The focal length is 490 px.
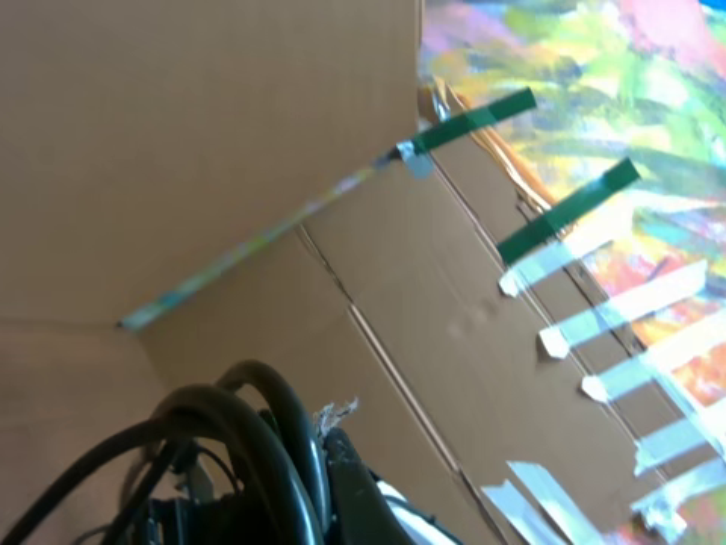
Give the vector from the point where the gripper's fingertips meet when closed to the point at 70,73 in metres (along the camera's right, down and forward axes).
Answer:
(-0.251, -0.211, 0.319)

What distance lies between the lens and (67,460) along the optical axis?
0.65m

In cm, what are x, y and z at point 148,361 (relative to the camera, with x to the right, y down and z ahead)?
(-46.2, 19.1, 101.9)

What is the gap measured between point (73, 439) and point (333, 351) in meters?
0.49

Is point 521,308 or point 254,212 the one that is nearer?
point 254,212

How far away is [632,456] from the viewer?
0.93 m

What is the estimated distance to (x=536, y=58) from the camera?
1.07 metres

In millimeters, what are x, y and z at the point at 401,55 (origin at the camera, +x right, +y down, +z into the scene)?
(53, -307, 702)

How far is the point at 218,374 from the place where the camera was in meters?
1.02

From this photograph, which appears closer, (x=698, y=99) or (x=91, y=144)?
(x=91, y=144)

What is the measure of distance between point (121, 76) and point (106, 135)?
79 millimetres

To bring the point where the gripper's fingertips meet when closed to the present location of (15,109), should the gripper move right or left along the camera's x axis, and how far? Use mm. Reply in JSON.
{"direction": "left", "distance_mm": 301}

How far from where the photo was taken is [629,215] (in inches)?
39.51

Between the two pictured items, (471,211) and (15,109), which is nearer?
(15,109)

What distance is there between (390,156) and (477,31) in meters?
0.34

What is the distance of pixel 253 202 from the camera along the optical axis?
0.84 m

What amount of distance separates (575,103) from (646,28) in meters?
0.21

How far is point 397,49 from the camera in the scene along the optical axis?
67.9 centimetres

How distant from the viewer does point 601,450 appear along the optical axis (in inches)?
36.83

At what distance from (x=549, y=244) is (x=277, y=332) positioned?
1.885 feet

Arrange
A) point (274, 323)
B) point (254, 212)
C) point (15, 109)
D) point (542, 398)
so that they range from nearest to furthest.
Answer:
point (15, 109)
point (254, 212)
point (542, 398)
point (274, 323)

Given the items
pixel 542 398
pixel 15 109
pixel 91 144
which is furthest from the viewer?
pixel 542 398

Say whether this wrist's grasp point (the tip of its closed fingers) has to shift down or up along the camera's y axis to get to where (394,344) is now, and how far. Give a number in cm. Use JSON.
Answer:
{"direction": "down", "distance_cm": 11.0}

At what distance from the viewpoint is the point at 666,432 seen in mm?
935

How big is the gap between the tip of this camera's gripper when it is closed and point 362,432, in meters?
0.92

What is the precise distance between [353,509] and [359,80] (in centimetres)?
70.1

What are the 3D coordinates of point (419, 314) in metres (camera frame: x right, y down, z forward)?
(0.110, 0.083, 0.999)
